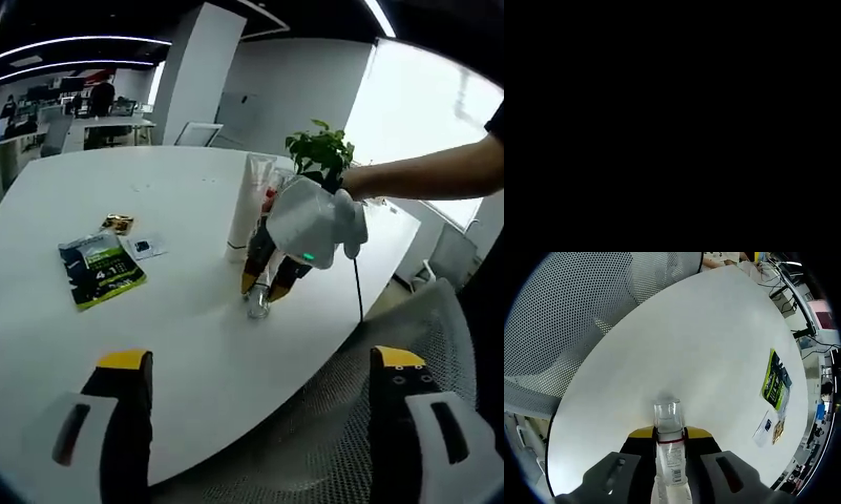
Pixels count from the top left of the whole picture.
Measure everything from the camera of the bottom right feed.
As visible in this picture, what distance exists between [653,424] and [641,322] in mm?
131

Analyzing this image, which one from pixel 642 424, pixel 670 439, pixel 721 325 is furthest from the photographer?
pixel 721 325

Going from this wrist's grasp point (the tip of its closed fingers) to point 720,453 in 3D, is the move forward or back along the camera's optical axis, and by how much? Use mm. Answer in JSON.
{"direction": "back", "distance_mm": 71}

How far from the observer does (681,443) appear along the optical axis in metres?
0.097

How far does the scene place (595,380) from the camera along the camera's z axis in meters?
0.117

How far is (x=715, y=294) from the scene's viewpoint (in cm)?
14.7

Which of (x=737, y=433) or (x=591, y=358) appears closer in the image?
(x=591, y=358)

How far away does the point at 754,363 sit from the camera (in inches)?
5.90

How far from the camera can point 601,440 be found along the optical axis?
0.113 metres

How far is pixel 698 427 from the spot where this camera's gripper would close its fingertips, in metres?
0.026

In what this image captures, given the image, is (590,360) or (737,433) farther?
(737,433)

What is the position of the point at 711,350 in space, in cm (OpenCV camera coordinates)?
(5.4, -3.7, 13.9)

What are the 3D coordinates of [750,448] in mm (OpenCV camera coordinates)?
(158, 139, 146)

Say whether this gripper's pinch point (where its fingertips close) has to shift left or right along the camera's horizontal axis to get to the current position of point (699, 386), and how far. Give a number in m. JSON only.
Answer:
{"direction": "right", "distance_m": 0.024}

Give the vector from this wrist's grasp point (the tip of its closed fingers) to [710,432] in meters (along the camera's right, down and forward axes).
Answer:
(0.044, 0.020, 0.007)

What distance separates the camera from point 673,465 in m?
0.092

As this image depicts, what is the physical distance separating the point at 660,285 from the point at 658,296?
0.039m

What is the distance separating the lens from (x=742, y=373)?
0.145 meters

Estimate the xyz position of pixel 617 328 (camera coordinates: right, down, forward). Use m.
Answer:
(-0.070, -0.066, 0.123)

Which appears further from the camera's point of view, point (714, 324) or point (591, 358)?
point (714, 324)

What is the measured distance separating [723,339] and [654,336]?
3.84 inches

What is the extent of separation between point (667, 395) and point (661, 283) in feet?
0.615

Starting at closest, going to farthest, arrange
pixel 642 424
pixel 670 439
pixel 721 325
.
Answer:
1. pixel 670 439
2. pixel 642 424
3. pixel 721 325

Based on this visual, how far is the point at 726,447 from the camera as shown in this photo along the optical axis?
5.42 inches

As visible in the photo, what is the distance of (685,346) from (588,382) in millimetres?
134

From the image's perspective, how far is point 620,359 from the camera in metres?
0.123

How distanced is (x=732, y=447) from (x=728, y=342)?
0.561 ft
